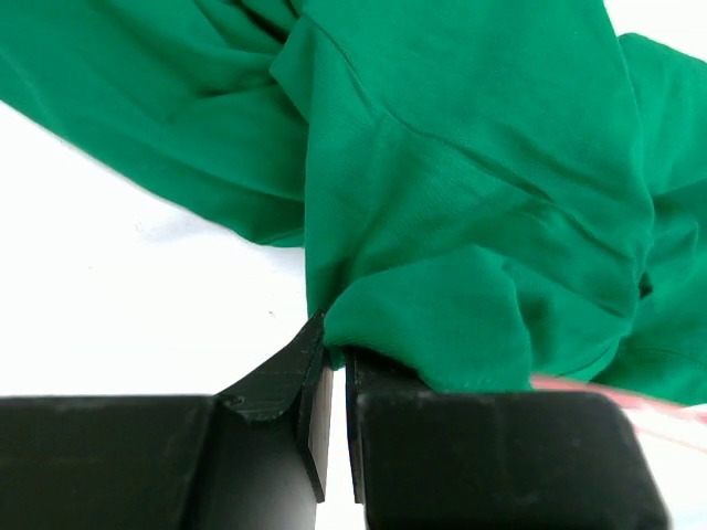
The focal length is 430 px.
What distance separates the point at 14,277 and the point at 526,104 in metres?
0.258

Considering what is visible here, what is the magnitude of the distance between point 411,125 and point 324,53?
0.046 m

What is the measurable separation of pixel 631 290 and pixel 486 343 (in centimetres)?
14.5

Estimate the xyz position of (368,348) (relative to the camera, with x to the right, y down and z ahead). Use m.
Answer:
(0.003, 0.018, 0.103)

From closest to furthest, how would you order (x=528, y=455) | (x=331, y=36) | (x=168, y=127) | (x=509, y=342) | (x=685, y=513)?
(x=528, y=455) → (x=509, y=342) → (x=331, y=36) → (x=168, y=127) → (x=685, y=513)

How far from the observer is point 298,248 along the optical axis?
0.758 feet

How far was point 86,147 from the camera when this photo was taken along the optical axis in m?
0.191

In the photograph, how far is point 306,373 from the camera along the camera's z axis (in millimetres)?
89

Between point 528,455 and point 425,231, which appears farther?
point 425,231

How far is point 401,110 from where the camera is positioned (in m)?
0.183

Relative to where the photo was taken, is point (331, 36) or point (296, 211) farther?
point (296, 211)

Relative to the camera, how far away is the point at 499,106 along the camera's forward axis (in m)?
0.187

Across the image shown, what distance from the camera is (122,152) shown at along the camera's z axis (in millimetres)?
195

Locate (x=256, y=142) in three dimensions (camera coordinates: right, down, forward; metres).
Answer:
(-0.047, -0.060, 0.202)

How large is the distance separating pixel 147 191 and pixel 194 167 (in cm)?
3.2

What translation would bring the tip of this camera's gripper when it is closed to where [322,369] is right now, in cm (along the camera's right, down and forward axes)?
(-0.2, 0.7, -4.9)

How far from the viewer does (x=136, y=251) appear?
0.219m

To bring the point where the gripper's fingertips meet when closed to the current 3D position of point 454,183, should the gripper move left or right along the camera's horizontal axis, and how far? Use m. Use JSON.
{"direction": "right", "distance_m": 0.048}

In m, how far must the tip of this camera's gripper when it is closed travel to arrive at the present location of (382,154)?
0.075

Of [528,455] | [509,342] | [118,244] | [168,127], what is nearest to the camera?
[528,455]

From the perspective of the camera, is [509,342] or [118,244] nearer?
[509,342]

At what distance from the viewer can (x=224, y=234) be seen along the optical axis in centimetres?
22.3

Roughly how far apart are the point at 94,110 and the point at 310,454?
0.183 metres

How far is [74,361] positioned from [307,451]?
212 mm

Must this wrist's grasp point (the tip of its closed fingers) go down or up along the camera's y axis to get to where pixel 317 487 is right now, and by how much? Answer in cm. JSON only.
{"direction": "down", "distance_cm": 2.8}

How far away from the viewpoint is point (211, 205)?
21.2cm

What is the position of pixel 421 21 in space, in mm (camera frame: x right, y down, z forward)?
(27, -104, 178)
